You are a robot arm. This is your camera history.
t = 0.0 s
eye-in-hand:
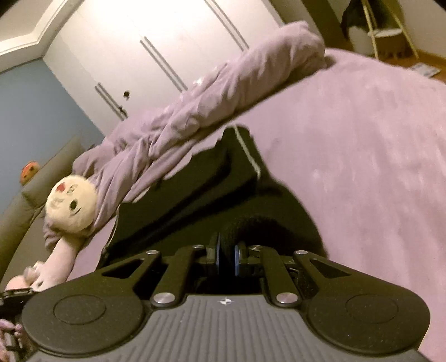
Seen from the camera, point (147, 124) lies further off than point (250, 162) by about 577 millimetres.
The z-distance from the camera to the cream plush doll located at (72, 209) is 711 millimetres.
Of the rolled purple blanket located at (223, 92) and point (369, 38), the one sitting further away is point (369, 38).
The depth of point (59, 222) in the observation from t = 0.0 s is 685 millimetres.
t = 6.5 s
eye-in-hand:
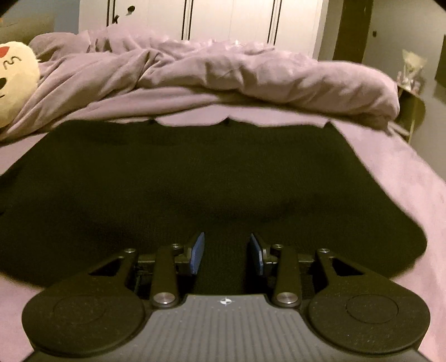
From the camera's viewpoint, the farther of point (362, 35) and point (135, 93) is point (362, 35).
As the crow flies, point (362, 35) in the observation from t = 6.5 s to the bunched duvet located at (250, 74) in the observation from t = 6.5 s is 3098 millimetres.
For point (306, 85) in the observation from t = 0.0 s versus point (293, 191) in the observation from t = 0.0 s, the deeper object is point (306, 85) in the observation from t = 0.0 s.
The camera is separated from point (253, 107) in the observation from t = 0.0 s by 645 millimetres.
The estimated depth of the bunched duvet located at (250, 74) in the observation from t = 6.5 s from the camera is 431 millimetres.
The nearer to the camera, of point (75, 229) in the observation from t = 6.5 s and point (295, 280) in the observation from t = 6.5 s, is point (295, 280) in the observation from t = 6.5 s.
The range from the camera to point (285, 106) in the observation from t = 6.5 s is 503 millimetres.
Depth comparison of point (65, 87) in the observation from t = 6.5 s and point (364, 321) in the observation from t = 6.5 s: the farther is point (65, 87) in the observation from t = 6.5 s.
